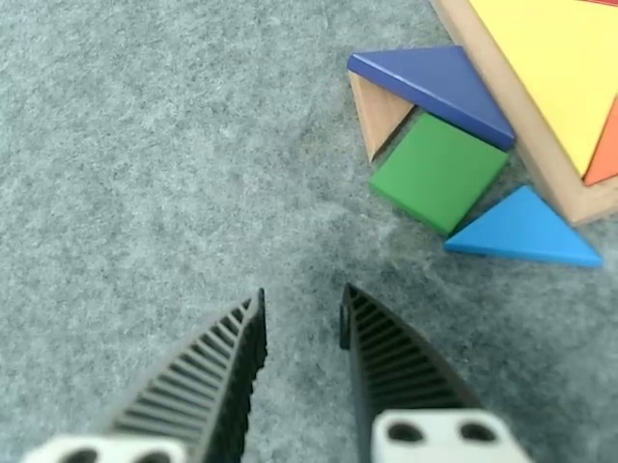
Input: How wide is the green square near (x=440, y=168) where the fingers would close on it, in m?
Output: 0.032 m.
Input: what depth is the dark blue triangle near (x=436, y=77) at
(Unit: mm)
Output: 157 mm.
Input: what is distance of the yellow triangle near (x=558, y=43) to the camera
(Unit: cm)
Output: 15.4 cm.
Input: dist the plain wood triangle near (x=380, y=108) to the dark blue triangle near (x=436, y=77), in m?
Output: 0.022 m.
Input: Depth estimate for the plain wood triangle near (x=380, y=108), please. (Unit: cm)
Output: 16.4 cm.
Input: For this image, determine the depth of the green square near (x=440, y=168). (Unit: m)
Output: 0.148 m.
